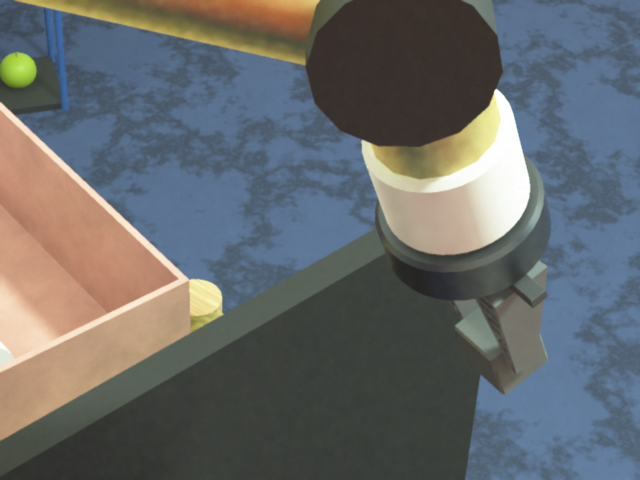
Give me the range from the camera to the point at (131, 268). Use a full sentence.
Answer:
Seen from the camera, the point at (131, 268) lies at a depth of 1.24 metres.
Which one's further back, the point at (117, 199) or the point at (415, 12)? Use a full sentence.
Answer:
Of the point at (117, 199) and the point at (415, 12), the camera is farther from the point at (117, 199).
Estimate the distance from the camera to the point at (32, 438). Use a full sentence.
Answer:
Seen from the camera, the point at (32, 438) lies at a depth of 0.81 metres.
Of the point at (566, 390) and the point at (474, 197), which sits deeper in the scene? Use a full sentence.
Answer:
In terms of distance to the camera, between the point at (566, 390) and the point at (474, 197) the larger belongs to the point at (566, 390).
